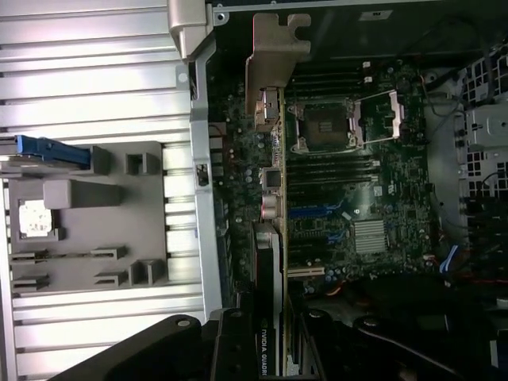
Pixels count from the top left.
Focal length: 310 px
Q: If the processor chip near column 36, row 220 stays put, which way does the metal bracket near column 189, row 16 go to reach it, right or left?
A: Left
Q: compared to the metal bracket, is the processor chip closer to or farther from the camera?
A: Farther
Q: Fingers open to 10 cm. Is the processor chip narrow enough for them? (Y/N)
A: Y
